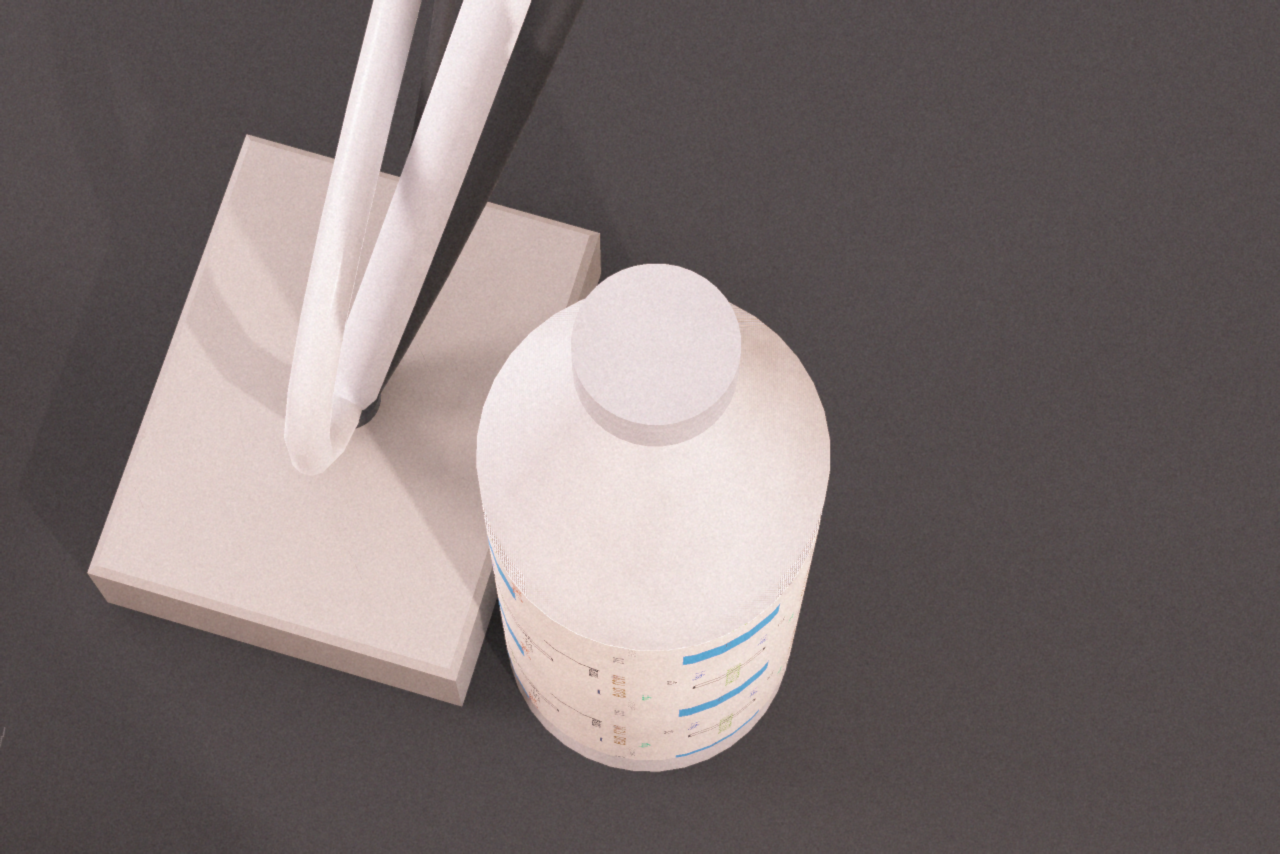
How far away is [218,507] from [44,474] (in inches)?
2.41

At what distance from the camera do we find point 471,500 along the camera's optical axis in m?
0.712

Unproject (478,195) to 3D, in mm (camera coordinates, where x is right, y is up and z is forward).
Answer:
(-36, 52, 675)

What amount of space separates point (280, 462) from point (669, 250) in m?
0.119

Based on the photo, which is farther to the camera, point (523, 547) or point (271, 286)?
point (271, 286)

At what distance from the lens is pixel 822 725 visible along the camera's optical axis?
0.729 meters

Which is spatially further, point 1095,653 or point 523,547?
point 1095,653

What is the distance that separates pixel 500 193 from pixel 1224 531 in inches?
7.98

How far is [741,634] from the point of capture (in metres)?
0.609

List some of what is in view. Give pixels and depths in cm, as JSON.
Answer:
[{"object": "bottle", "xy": [651, 516], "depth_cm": 55.6}]

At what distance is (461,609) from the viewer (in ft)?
2.309

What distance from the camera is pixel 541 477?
0.565 metres

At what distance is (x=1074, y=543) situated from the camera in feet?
2.438

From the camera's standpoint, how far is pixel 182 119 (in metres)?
0.776

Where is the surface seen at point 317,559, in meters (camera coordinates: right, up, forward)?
(-0.076, -0.031, 0.707)

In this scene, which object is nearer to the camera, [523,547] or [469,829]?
[523,547]

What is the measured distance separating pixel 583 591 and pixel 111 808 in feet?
0.648

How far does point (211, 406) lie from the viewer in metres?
0.718
